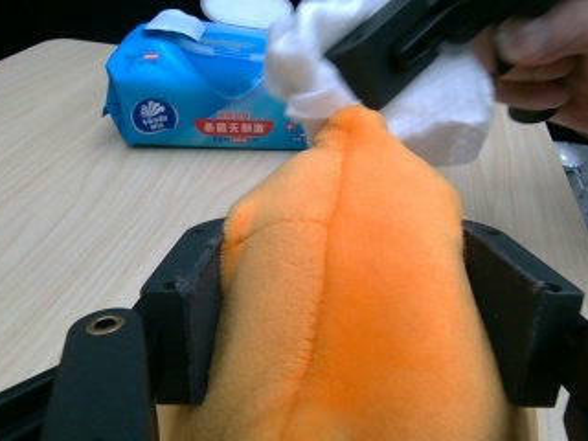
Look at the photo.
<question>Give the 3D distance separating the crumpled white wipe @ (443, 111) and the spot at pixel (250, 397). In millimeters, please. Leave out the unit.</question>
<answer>100</answer>
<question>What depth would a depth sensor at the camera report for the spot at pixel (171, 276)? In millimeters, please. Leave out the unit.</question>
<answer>73</answer>
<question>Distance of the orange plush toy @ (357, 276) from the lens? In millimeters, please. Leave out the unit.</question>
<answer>78</answer>
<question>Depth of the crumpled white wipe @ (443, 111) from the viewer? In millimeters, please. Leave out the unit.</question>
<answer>122</answer>
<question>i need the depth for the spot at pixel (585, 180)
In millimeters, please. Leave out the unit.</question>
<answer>1399</answer>
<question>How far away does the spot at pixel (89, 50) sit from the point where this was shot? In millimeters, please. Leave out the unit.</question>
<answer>491</answer>
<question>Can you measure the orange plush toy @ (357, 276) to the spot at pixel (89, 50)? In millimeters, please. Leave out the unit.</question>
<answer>537</answer>
